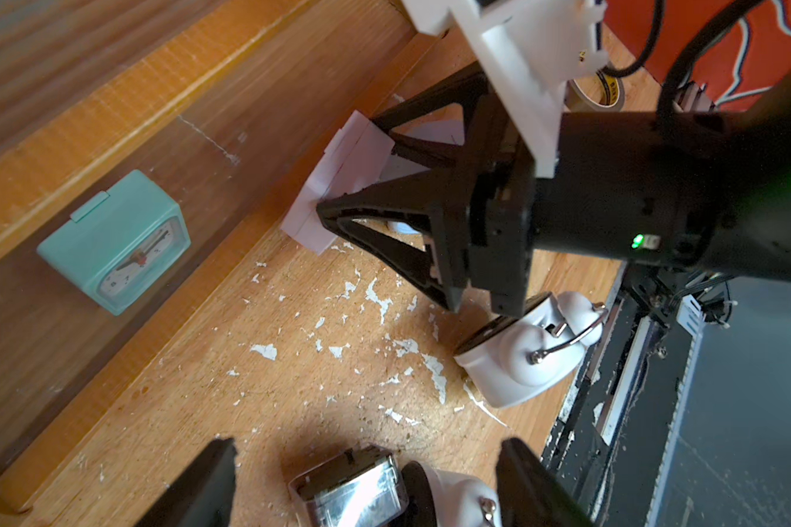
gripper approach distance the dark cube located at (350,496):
7.0 centimetres
